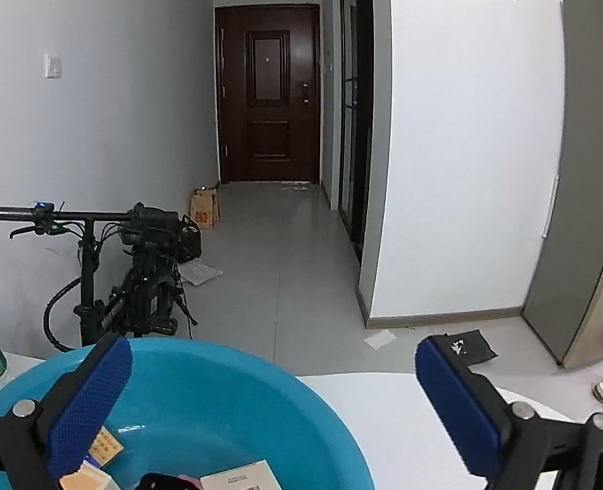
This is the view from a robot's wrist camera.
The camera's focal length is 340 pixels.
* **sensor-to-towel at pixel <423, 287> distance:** not in this picture
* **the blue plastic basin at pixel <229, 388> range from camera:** 1 foot
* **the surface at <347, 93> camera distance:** 9 feet
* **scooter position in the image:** <129, 277>
